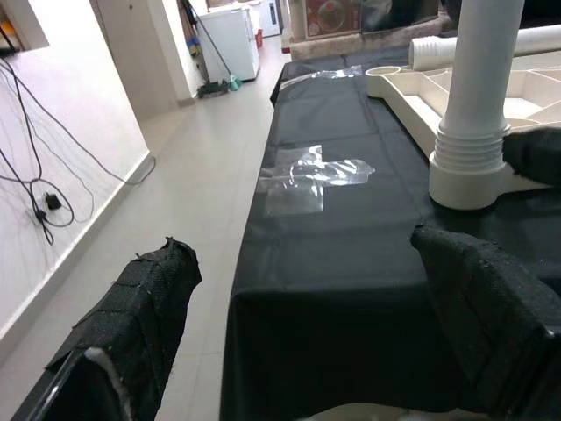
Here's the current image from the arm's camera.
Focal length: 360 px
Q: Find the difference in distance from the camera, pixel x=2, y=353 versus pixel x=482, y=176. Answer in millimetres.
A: roughly 832 millimeters
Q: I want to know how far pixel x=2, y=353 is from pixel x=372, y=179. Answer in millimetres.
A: roughly 1287 millimeters
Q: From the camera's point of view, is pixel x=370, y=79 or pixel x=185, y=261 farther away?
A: pixel x=370, y=79
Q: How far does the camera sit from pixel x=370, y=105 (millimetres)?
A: roughly 512 millimeters
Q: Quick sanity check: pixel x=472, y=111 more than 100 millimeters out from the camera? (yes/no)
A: yes
